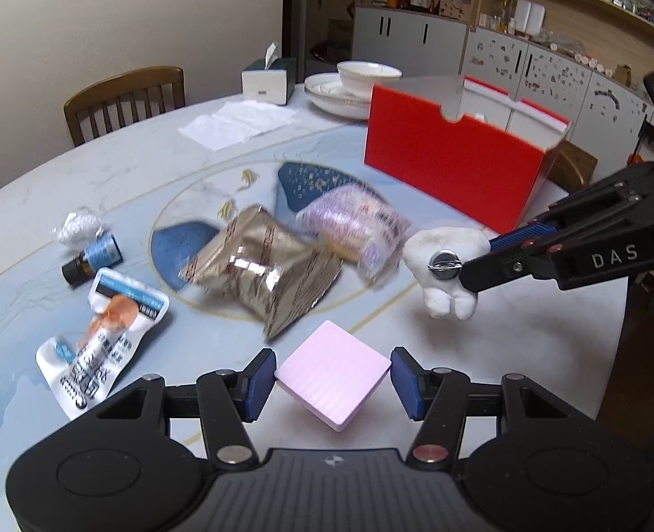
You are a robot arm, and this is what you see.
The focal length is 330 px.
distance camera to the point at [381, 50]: 2175 mm.
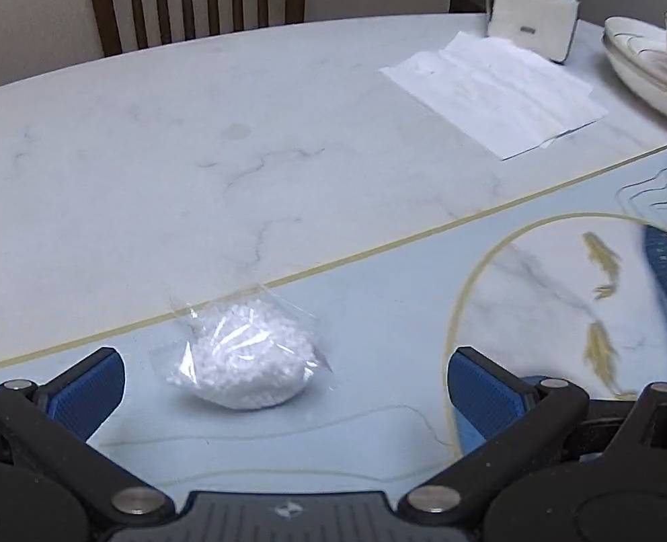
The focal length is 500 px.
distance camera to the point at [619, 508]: 54 mm.
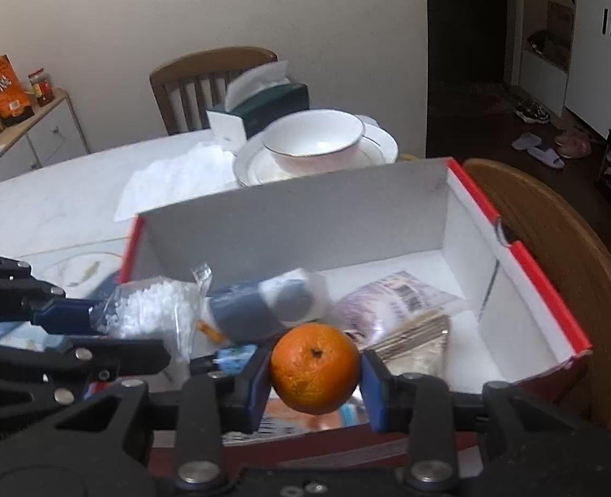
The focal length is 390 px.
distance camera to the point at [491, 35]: 2487 mm.
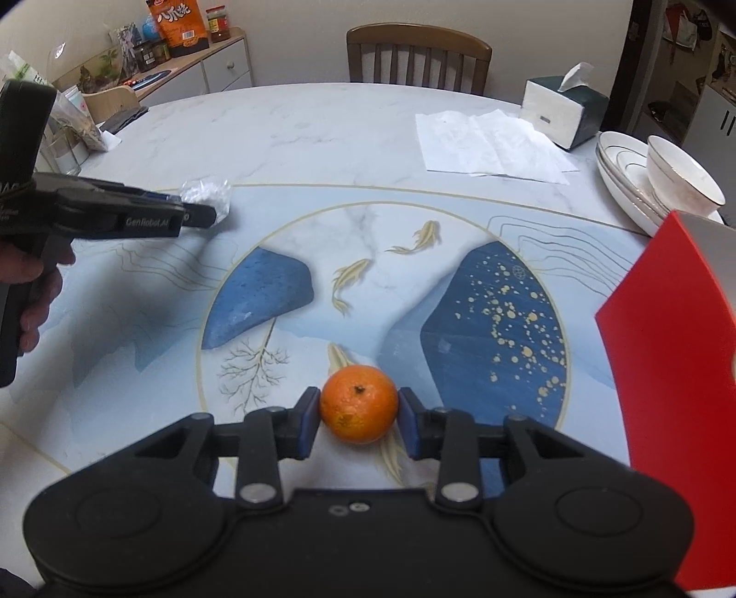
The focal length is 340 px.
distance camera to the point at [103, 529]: 37 mm.
